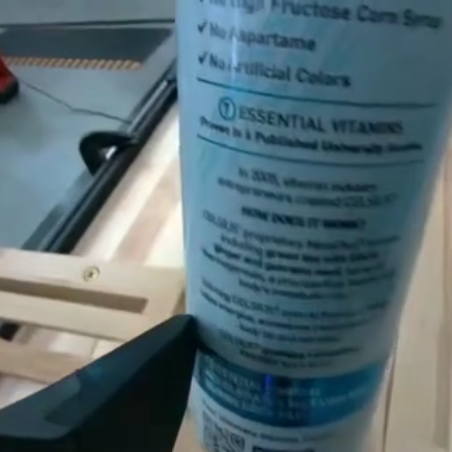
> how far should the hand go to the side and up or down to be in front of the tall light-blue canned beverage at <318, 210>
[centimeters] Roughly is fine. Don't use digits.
left zero centimetres and up four centimetres
